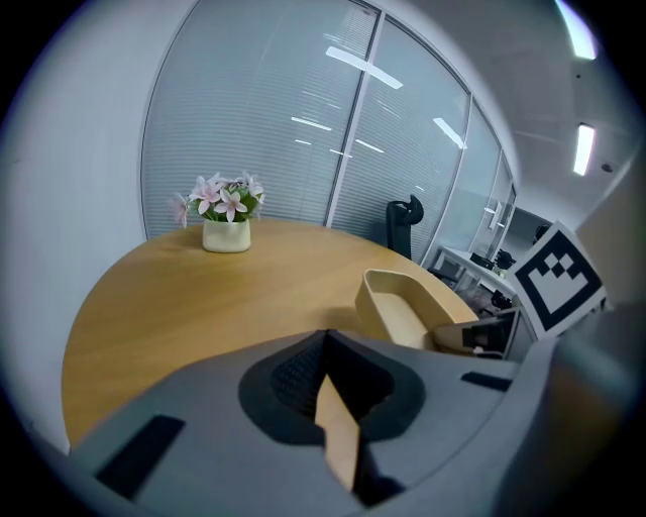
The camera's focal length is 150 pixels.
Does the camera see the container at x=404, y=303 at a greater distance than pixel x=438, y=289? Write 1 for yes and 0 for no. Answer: 0
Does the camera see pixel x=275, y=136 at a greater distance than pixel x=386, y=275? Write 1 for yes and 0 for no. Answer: 1
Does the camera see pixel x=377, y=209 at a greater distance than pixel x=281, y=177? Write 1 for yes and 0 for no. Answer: 1
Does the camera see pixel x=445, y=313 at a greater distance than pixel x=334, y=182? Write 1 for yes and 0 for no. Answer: 0
